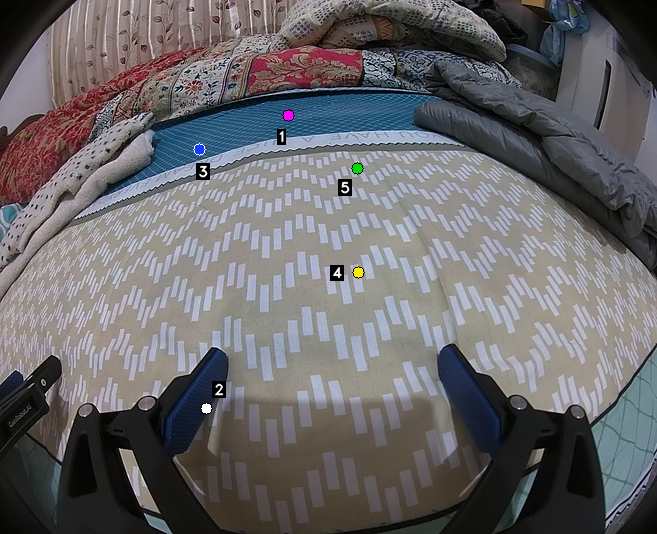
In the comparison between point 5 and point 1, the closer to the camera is point 5.
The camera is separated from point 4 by 13 centimetres.
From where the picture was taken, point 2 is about 8 centimetres away.
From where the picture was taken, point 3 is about 28 centimetres away.
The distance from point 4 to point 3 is 30 centimetres.
